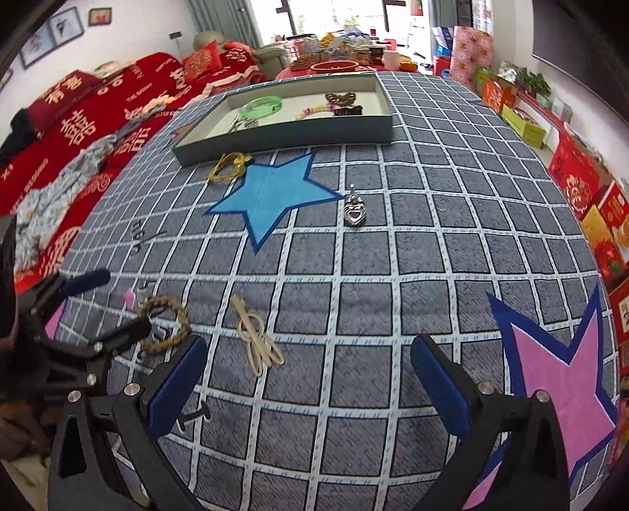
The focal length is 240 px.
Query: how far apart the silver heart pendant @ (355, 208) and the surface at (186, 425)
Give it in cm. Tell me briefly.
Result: ~20.4cm
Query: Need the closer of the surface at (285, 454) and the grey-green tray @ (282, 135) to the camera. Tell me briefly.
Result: The surface at (285, 454), it seems.
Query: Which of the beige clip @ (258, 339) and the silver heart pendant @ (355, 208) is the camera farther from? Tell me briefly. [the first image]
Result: The silver heart pendant is further away.
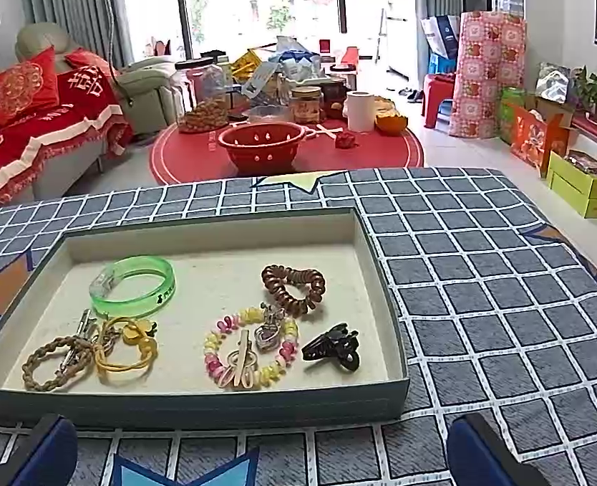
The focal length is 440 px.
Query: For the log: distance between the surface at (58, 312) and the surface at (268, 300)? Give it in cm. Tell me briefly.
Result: ~18.5cm
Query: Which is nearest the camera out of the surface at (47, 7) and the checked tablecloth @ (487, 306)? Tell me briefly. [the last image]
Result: The checked tablecloth @ (487, 306) is closer.
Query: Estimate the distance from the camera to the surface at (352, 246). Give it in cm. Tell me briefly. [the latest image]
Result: 40.3cm from the camera.
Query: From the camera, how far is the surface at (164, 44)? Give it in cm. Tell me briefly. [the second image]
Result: Maybe 409.7cm.
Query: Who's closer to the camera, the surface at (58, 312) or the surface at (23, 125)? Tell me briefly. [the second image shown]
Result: The surface at (58, 312) is in front.
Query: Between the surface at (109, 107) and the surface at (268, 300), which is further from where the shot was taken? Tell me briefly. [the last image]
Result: Probably the surface at (109, 107).
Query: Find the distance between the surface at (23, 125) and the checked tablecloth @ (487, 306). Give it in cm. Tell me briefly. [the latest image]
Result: 187.2cm or so.
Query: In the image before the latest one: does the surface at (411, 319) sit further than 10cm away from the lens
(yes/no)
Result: yes
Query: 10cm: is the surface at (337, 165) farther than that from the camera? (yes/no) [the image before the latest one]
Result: yes
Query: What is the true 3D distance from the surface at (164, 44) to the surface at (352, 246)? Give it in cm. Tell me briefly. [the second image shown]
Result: About 446.3cm.
